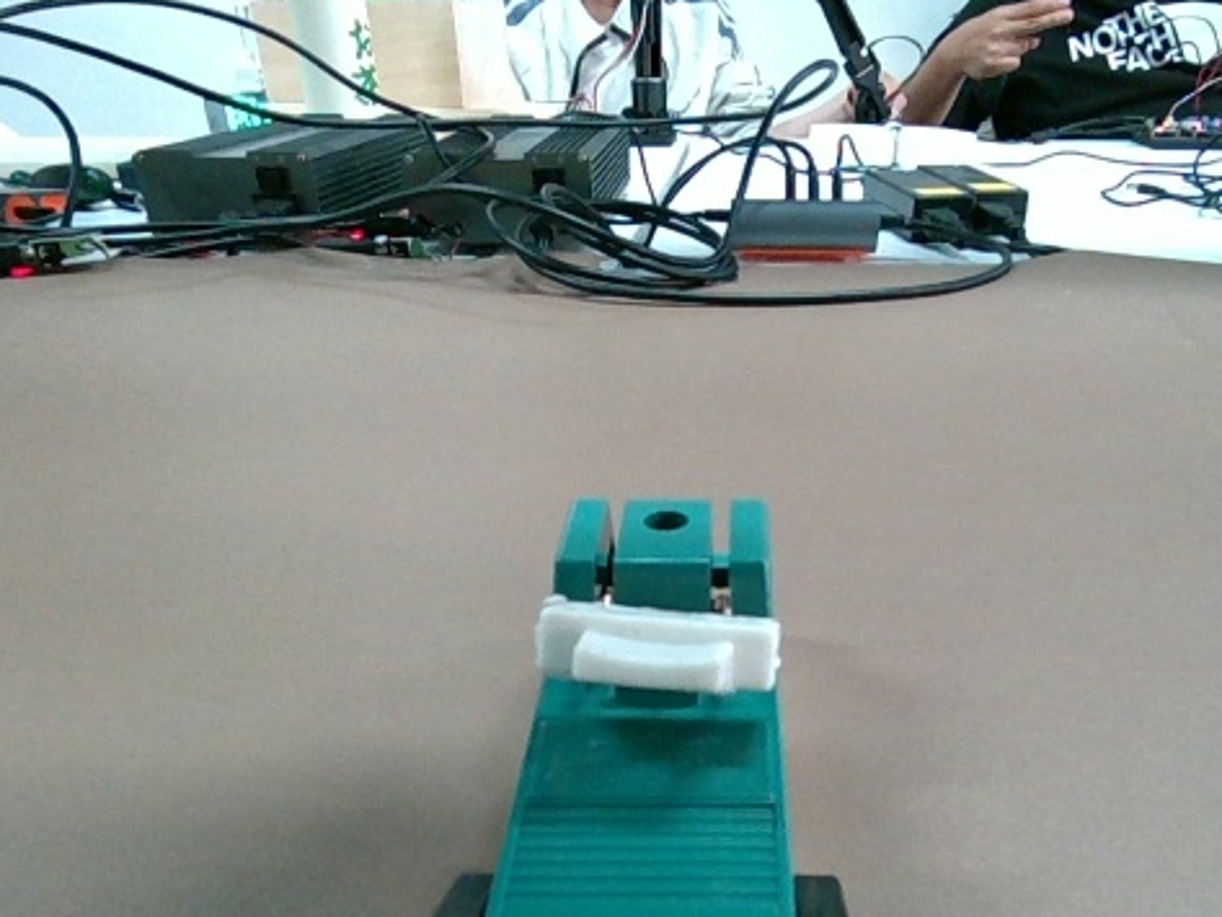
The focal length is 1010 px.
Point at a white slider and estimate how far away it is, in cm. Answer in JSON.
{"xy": [649, 649], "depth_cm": 15.4}
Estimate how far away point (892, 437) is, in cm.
36.2
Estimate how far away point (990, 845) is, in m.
0.189
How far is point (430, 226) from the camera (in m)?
0.616
